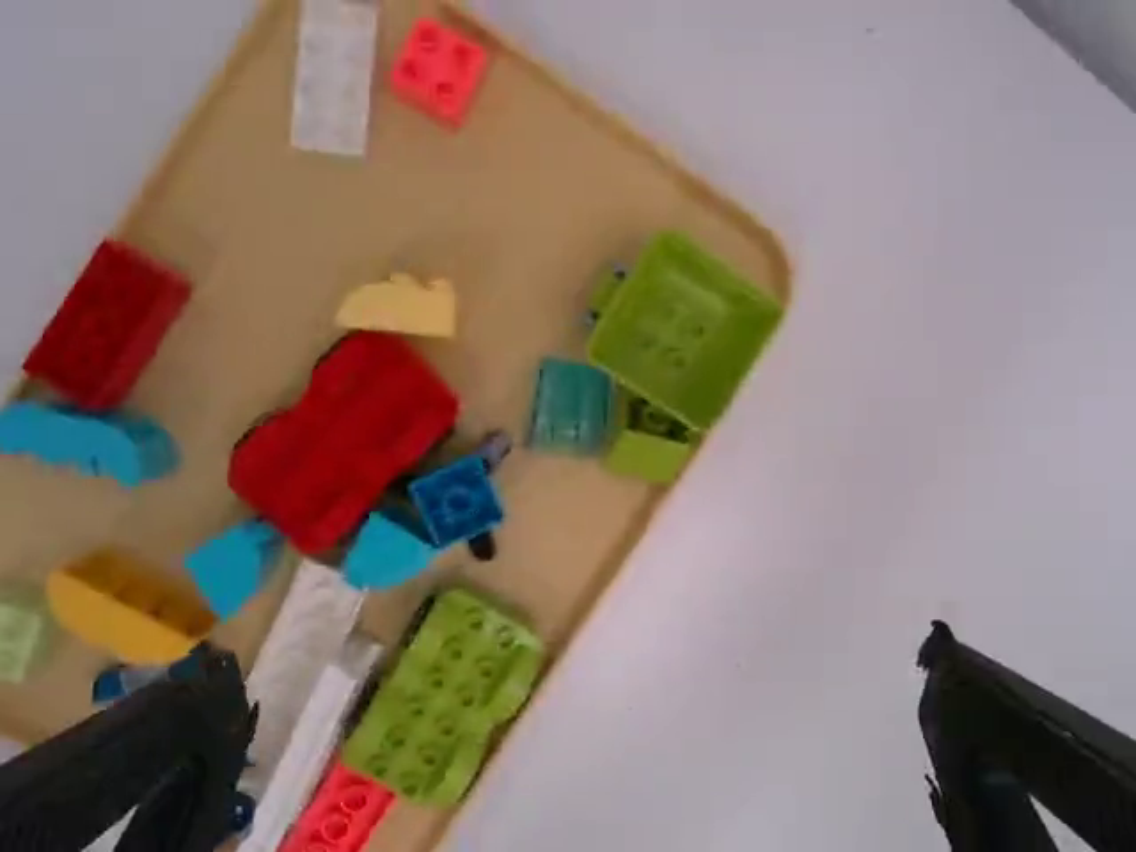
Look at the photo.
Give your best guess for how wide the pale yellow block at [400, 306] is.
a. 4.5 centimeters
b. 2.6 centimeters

b.

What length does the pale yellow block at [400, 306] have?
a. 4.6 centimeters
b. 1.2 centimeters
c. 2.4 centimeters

a.

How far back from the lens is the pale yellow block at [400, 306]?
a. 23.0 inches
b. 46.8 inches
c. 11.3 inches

c.

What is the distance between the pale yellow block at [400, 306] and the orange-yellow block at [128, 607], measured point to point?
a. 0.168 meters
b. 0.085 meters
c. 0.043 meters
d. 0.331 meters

a.

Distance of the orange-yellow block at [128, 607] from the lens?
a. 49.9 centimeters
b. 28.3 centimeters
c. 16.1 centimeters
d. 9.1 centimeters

b.

